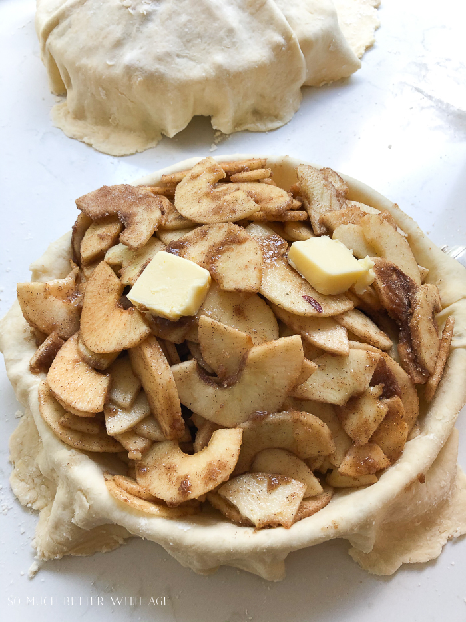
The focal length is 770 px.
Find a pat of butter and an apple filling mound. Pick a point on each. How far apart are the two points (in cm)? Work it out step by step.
Pat of butter: at (330, 265), depth ≈ 39.2 cm
Apple filling mound: at (241, 348), depth ≈ 37.5 cm
Difference in the image plane ≈ 6.2 cm
Depth difference = 39.2 − 37.5 = 1.7 cm
Straight-line distance = √(difference in the image plane² + depth difference²) = √(6.2² + 1.7²) = 6.4 cm
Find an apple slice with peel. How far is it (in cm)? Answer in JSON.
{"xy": [247, 385], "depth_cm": 37.4}
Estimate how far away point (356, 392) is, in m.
0.380
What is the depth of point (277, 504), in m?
0.368
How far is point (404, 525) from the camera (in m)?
0.409
